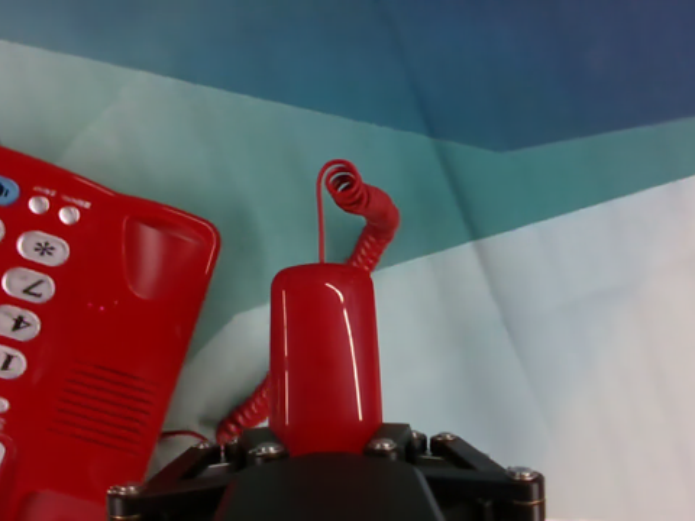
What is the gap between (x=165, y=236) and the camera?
0.321 meters

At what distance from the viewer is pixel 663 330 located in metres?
0.380

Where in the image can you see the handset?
(323, 359)

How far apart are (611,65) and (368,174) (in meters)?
0.146

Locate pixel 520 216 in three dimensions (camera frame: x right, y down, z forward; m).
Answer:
(0.096, -0.024, 0.366)

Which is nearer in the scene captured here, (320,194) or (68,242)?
(68,242)

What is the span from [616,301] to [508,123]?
0.118 meters

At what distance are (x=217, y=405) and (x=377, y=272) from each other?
0.371 feet

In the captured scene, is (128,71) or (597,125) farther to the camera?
(597,125)

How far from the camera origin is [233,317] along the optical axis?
351mm

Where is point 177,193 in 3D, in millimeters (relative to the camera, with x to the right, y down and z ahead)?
(-90, -35, 343)

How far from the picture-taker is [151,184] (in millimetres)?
341

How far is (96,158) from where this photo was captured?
33.7 centimetres

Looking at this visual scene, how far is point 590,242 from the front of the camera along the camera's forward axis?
14.62 inches

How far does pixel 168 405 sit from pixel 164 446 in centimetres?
4.6

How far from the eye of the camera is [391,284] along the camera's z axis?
0.360 meters

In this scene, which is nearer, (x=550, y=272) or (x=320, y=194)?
(x=320, y=194)

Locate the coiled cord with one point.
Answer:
(354,203)

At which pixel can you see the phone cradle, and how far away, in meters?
(151,313), 0.315 meters

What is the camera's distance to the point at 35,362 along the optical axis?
29.9 centimetres
